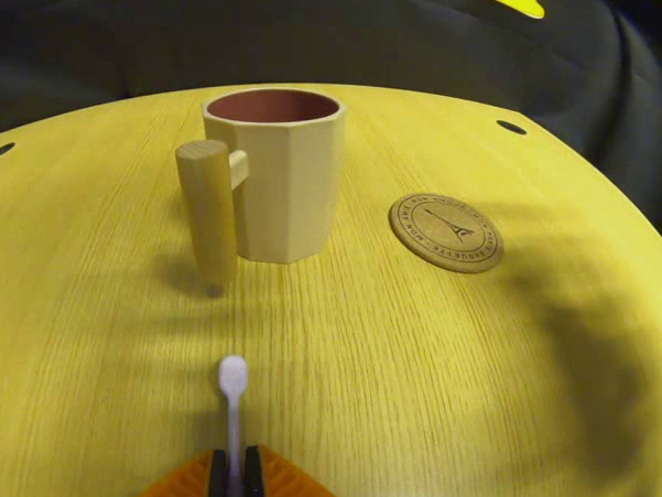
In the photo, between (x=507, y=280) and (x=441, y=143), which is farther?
(x=441, y=143)

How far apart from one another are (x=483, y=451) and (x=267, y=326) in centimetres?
14.0

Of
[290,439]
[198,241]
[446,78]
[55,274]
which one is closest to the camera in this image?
[290,439]

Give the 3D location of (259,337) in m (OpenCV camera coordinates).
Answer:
(-0.037, 0.053, 0.175)

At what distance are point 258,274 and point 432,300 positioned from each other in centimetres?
10.8

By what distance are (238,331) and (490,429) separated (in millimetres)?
151

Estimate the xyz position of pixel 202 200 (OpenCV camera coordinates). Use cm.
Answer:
(-5.3, -2.5, 14.2)

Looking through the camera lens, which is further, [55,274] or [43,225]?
[43,225]

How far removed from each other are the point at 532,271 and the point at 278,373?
21.3 cm

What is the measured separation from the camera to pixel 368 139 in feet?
1.22

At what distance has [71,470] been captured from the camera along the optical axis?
9.9 centimetres

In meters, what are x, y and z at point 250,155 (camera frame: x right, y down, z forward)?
(-0.036, -0.052, 0.164)

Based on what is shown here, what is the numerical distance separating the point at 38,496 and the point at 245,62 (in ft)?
1.99

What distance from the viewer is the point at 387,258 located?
0.23 meters

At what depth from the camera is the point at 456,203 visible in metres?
0.30

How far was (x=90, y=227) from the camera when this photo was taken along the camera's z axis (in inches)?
8.96

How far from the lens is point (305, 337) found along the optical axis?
179 mm

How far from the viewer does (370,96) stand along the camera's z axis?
501mm

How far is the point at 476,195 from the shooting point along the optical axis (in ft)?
1.03

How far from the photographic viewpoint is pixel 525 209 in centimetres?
31.6

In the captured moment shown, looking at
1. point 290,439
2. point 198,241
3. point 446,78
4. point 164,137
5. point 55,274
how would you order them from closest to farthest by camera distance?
point 290,439 → point 198,241 → point 55,274 → point 164,137 → point 446,78

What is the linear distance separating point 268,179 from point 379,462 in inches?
6.44

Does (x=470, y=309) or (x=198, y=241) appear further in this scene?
(x=470, y=309)
